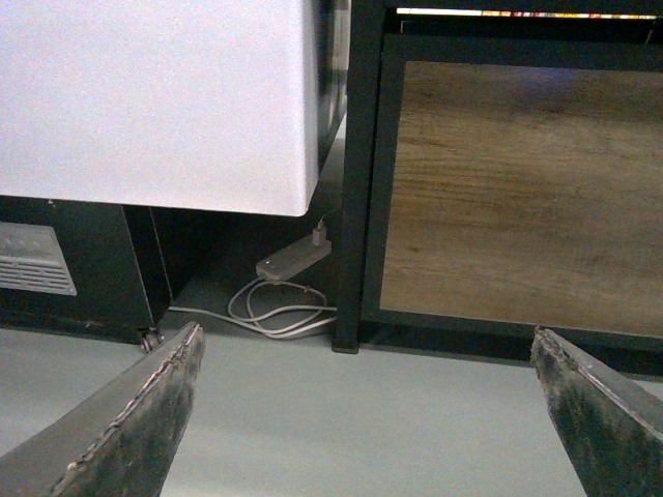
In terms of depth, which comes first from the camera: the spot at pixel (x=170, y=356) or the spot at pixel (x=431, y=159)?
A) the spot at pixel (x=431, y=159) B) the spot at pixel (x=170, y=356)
B
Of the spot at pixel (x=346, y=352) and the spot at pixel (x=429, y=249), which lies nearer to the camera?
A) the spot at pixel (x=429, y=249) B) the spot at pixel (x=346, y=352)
A
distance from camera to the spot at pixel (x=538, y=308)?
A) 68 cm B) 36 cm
A
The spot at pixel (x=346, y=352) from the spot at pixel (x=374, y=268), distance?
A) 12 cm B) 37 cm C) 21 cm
C
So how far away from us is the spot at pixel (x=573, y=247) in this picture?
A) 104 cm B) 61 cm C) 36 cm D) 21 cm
B
